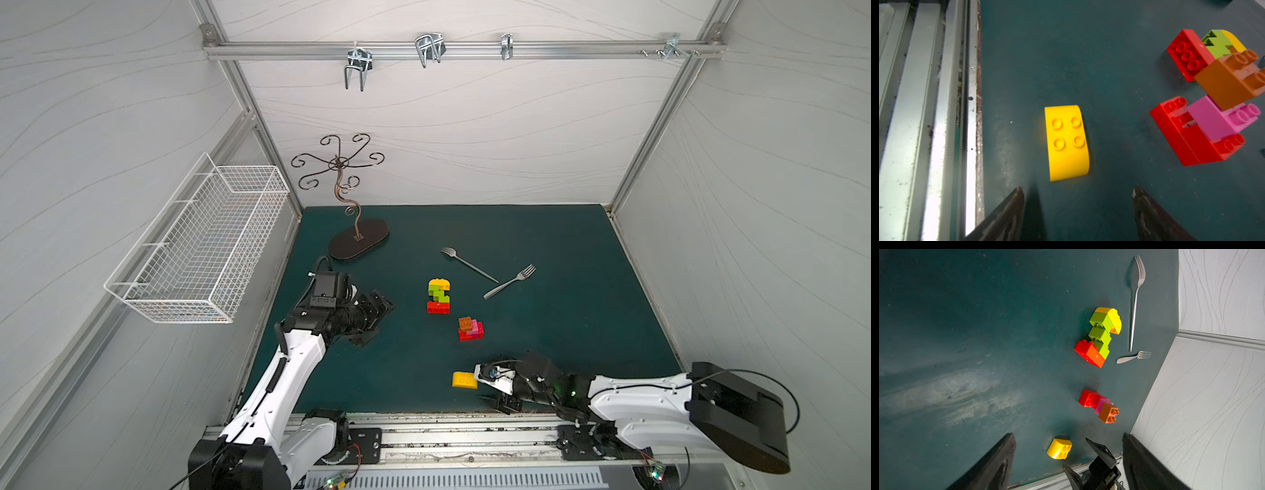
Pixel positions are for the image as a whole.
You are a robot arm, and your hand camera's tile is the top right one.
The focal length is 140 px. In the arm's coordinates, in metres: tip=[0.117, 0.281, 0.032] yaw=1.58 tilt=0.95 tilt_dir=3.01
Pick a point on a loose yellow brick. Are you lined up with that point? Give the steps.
Loose yellow brick: pixel (1067, 141)
Spot straight below the gripper: (1071, 195)
Error right in the picture ≈ -0.008 m
Error up in the picture ≈ 0.036 m
Picture right, in the arm's axes = (cos(yaw), sin(yaw)) = (cos(1.58), sin(1.58)) = (-0.009, 1.000)
Picture up, in the arm's axes = (-sin(yaw), cos(yaw)) = (-1.000, -0.009)
Move = error right * picture right + error up * picture up = -0.008 * (-0.009, 1.000) + 0.036 * (-1.000, -0.009) = (-0.036, -0.008) m
New position = tip + move = (0.117, 0.281) + (-0.036, -0.008) = (0.081, 0.273) m
Distance to move = sqrt((-0.036)^2 + (-0.008)^2) = 0.037 m
Lined up (within 0.02 m)? 0.037 >= 0.02, so no
